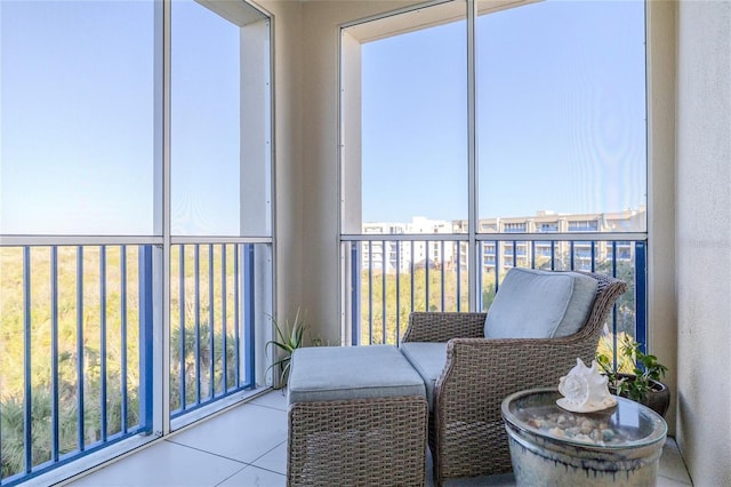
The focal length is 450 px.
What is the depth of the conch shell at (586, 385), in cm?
162.8
